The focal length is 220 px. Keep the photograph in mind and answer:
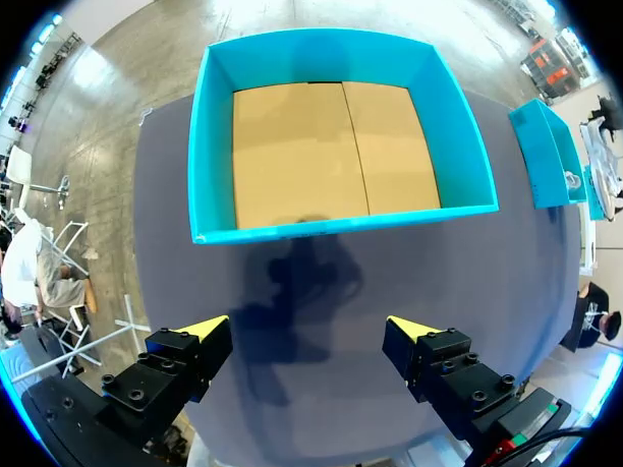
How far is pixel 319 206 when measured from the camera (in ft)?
1.10

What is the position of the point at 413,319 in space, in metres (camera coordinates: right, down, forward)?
(0.187, 0.156, 0.338)

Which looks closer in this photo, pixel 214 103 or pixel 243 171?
pixel 214 103

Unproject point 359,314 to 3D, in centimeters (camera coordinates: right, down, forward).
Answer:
(8.1, 13.6, 33.5)

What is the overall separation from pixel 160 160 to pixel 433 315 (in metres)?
0.61

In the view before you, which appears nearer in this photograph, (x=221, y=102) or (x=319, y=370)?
(x=221, y=102)

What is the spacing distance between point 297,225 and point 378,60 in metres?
0.34

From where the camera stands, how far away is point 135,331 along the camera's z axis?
3.397 ft

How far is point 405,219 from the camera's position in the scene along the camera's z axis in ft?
0.65

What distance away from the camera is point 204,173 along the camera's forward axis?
0.710ft

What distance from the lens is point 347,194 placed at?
33.7 centimetres

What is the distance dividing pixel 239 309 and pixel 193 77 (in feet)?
5.55

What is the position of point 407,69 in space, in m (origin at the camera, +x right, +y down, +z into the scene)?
(0.183, -0.312, 0.290)

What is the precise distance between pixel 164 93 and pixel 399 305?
76.38 inches

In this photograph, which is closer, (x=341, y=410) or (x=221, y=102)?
(x=221, y=102)

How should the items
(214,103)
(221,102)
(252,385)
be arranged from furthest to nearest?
(252,385)
(221,102)
(214,103)

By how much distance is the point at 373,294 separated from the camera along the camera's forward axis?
0.34 metres

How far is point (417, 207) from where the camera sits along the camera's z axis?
1.120 feet

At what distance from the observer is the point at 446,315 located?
34.1 centimetres

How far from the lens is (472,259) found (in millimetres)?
347

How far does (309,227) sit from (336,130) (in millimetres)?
228

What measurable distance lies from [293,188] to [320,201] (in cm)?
4.7

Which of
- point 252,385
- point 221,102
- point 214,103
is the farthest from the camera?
point 252,385
